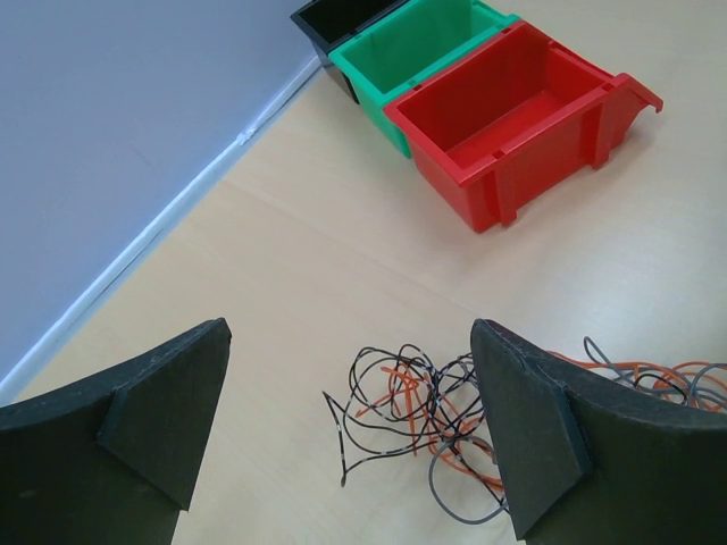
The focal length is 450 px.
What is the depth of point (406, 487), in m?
0.294
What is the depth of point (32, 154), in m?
0.420
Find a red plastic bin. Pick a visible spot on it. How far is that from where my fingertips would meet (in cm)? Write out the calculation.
Where the fingertips would meet: pixel (349, 327), depth ≈ 14.9 cm
Red plastic bin: pixel (518, 114), depth ≈ 42.3 cm
Forward = object depth - fingertip depth = 42.3 - 14.9 = 27.4 cm
Right of the fingertips ≈ 15.1 cm
Down from the fingertips ≈ -17.4 cm
Distance = √(forward² + right² + down²) = √(27.4² + 15.1² + (-17.4)²) = 35.8 cm
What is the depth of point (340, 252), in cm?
41.5
